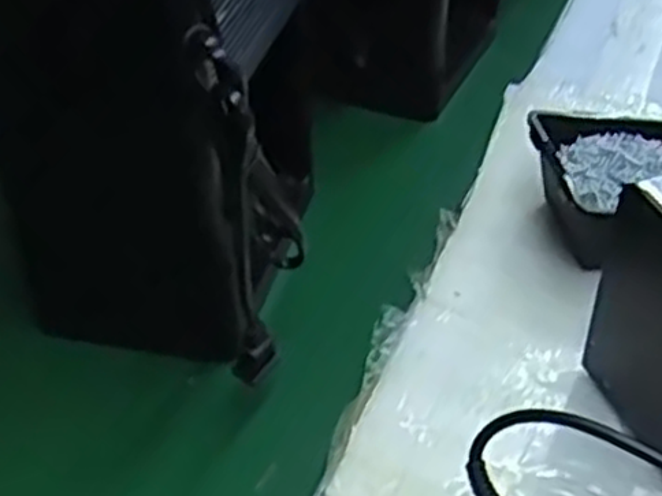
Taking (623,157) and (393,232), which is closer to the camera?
(623,157)

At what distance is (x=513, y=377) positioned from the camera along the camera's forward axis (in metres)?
0.59

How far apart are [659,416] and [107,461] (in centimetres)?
40.5

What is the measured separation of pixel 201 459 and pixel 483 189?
0.930 ft

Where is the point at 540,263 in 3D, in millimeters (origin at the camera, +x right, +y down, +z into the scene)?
(145, 10, 674)

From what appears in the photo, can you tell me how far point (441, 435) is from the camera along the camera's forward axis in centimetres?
54.3

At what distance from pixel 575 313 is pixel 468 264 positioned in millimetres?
79

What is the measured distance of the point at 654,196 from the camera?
47.4 cm

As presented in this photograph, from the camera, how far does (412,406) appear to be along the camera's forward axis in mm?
559

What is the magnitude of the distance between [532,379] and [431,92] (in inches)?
13.37

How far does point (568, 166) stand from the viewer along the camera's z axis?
0.66 metres

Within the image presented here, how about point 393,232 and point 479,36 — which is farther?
point 479,36

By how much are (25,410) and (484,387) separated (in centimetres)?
35.1

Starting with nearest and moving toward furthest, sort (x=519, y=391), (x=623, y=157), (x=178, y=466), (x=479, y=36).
(x=519, y=391), (x=623, y=157), (x=178, y=466), (x=479, y=36)

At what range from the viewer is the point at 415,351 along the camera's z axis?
0.59 meters

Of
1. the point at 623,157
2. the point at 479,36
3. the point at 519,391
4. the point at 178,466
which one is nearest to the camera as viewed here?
the point at 519,391

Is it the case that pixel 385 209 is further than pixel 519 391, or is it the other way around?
pixel 385 209

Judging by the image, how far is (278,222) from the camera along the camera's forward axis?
531mm

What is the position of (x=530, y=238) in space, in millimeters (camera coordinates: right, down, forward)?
(141, -7, 693)

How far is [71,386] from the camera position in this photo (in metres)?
0.74

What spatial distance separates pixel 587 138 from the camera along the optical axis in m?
0.69

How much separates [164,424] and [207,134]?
0.943 ft

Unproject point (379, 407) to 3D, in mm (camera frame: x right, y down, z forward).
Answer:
(28, 90, 557)
